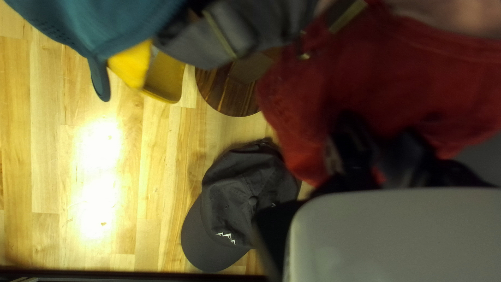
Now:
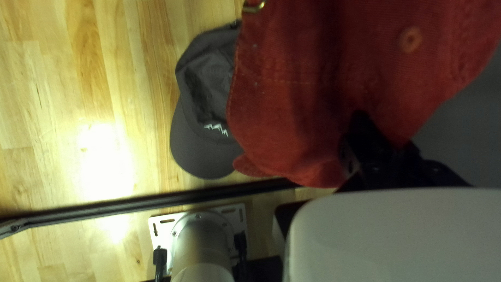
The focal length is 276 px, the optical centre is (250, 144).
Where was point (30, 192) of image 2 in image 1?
[46, 252]
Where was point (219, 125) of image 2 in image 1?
[229, 234]
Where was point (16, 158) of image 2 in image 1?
[42, 221]
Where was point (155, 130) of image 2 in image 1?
[171, 217]
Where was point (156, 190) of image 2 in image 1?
[159, 269]
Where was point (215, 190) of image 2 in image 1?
[212, 279]
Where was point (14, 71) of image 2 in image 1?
[60, 149]
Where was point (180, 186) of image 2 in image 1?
[180, 269]
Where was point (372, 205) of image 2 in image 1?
on the gripper
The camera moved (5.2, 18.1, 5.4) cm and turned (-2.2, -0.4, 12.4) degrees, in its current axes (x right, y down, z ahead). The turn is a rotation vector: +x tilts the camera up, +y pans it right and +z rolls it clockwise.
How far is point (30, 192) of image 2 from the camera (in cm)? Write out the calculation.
Same point in image 1: (46, 252)
Lens distortion: small
Corrected for the turn = (46, 252) rotated by (2.2, 0.4, -12.4) degrees = (79, 279)
Disparity in y = 279 - 192 = 87 px
Pixels from centre = 279 - 144 = 135 px
Depth = (focal length × move down - pixels from centre × move ahead) / disparity = (276 × 18.1 - 135 × 5.4) / 87 = (4995.6 - 729) / 87 = 4266.6 / 87 = 49.0 cm
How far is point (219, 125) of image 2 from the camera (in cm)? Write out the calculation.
Same point in image 1: (229, 234)
Lens distortion: small
Corrected for the turn = (229, 234) rotated by (2.2, 0.4, -12.4) degrees = (250, 225)
Disparity in y = 225 - 125 = 100 px
Pixels from centre = 225 - 144 = 81 px
Depth = (focal length × move down - pixels from centre × move ahead) / disparity = (276 × 18.1 - 81 × 5.4) / 100 = (4995.6 - 437.4) / 100 = 4558.2 / 100 = 45.6 cm
